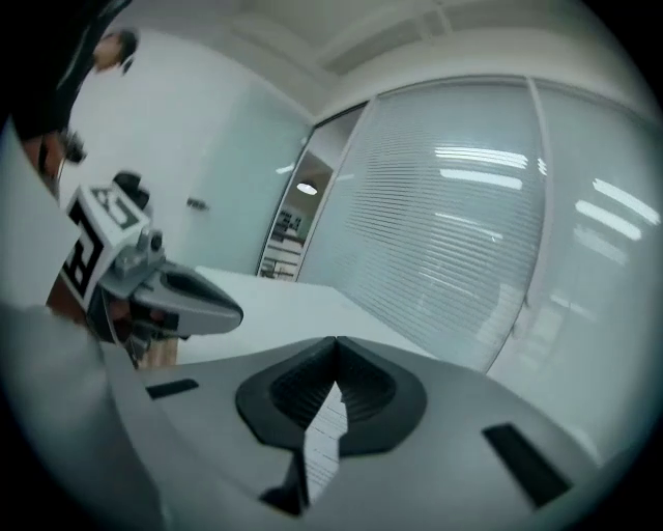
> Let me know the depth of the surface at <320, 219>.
The surface at <320, 219> sits about 39 in away.
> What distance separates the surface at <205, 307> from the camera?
That's 4 in.
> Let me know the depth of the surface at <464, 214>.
17 in or so.
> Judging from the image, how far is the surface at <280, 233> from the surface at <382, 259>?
68 in
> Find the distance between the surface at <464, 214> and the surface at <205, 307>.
Just about 27 in.
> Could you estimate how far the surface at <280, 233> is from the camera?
I'd say 80 in.
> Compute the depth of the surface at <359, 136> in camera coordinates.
35 in from the camera.
